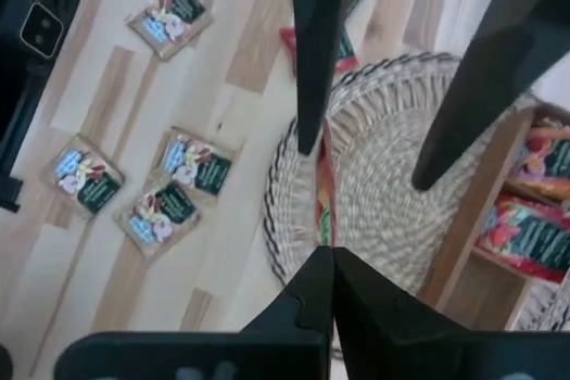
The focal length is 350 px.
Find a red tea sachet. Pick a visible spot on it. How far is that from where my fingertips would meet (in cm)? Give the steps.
Where the fingertips would meet: at (331, 258), depth: about 10.9 cm
Red tea sachet: at (531, 238), depth: about 33.1 cm
Forward = object depth - fingertip depth = 33.1 - 10.9 = 22.2 cm
Right of the fingertips: about 21.2 cm
Down from the fingertips: about 2.0 cm
Distance = sqrt(forward^2 + right^2 + down^2) = sqrt(22.2^2 + 21.2^2 + 2.0^2) = 30.8 cm
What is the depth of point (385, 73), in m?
0.40
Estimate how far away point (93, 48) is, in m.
0.39
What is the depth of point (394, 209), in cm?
38.7
